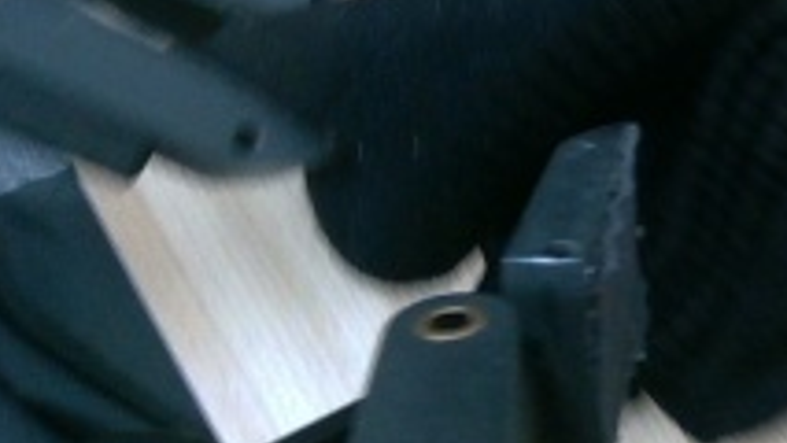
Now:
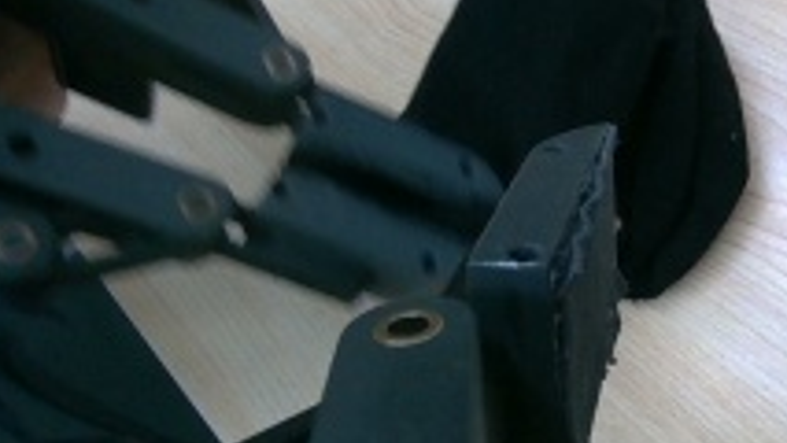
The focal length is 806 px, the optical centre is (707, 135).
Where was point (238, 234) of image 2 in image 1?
moved
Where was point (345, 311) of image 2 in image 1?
hidden
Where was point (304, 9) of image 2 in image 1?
out of view
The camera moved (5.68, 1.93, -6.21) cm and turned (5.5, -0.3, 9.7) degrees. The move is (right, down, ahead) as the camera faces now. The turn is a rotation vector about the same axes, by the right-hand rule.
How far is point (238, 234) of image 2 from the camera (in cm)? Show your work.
Match in image 1: it moved, so can't triangulate
Depth ≈ 13.9 cm
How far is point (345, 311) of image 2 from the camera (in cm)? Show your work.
Match in image 1: hidden, so can't triangulate
Depth ≈ 20.0 cm
